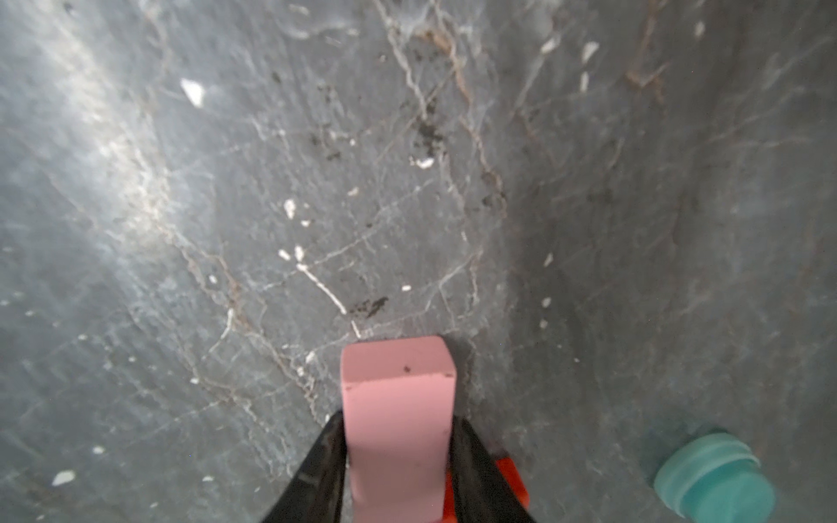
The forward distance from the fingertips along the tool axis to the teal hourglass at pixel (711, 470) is 0.012 m.
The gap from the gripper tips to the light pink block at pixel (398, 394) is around 0.026 m.
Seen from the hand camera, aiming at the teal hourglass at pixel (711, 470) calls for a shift down.
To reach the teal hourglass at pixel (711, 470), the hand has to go right.
